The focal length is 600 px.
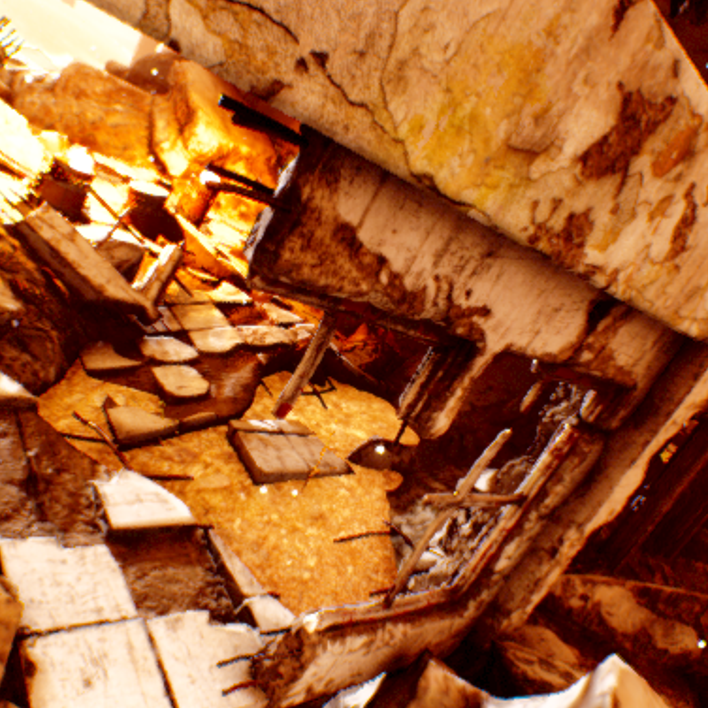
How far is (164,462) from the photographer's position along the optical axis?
4.85 m

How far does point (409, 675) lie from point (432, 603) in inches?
15.5

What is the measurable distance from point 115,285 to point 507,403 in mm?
4424

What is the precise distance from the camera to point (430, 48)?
1264 mm

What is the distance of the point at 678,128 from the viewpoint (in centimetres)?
192

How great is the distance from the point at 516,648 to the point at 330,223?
3254 millimetres

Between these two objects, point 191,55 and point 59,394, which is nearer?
point 191,55

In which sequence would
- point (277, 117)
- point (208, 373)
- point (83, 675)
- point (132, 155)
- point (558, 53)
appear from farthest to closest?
point (277, 117)
point (132, 155)
point (208, 373)
point (83, 675)
point (558, 53)

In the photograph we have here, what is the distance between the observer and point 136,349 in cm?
603

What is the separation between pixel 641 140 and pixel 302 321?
5.72 m

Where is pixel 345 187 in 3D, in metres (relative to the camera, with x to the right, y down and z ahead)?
(-0.02, -0.41, 1.46)

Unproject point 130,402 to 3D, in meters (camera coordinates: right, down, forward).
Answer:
(-1.99, 0.42, 5.33)

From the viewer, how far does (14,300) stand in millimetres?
4993

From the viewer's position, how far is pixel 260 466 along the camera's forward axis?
493 centimetres

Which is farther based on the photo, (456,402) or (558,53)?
(456,402)

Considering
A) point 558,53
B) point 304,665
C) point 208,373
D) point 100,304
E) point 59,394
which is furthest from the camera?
point 208,373

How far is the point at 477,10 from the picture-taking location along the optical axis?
1277 millimetres

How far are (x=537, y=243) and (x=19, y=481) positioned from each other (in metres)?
2.98

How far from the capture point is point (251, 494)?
483 cm

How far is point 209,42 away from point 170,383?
4863 millimetres

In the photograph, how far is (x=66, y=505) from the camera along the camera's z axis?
3.33 metres

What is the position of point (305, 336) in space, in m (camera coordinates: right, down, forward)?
(-0.56, -0.21, 6.88)

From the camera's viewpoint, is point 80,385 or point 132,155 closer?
point 80,385
